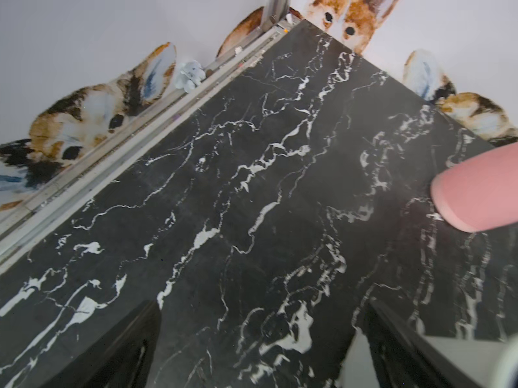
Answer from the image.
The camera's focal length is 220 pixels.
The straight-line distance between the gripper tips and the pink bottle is 0.287 meters.
